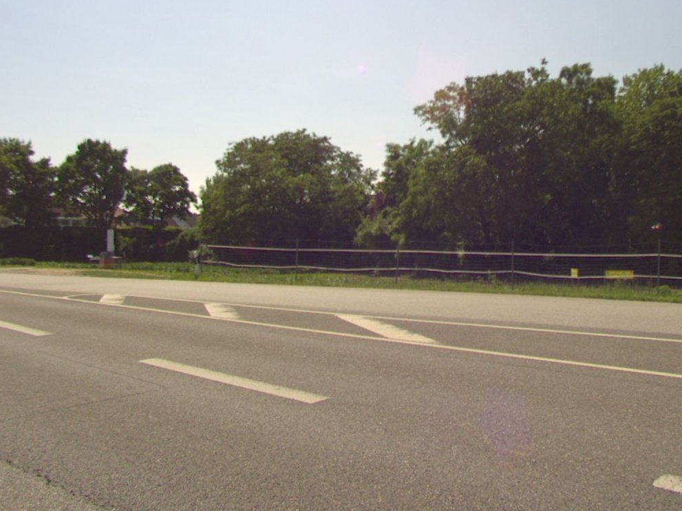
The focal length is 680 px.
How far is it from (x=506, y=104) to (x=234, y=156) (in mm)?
35460

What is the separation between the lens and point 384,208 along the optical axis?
66.3 m

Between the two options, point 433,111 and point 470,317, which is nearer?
point 470,317

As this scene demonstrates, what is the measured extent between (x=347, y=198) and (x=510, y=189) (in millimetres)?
26453

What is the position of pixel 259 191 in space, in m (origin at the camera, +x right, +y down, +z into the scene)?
(-7.85, -6.11, 67.18)

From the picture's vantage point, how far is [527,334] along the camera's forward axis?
9339 mm

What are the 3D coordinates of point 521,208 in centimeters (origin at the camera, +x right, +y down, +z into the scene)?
(1307, -326, 4844)

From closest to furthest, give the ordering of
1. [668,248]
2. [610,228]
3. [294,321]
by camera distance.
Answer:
[294,321] → [668,248] → [610,228]

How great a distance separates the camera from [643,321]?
10779mm

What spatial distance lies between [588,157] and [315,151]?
32845 millimetres

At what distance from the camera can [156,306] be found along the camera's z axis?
14.0 m

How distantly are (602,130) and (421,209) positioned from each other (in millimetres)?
14751

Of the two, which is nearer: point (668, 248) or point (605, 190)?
point (668, 248)

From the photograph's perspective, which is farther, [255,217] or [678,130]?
[255,217]

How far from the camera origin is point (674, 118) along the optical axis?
4269cm

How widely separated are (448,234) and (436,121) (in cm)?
1067

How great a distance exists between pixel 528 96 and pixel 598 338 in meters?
40.8

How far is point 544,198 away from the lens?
5228 cm

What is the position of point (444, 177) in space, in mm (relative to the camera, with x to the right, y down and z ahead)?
(7336, -5320, 47472)

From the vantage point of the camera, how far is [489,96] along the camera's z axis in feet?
150

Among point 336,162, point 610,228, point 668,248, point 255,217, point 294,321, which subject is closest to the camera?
point 294,321

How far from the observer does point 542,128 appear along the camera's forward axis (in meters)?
48.4

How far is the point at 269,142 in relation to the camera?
259 ft
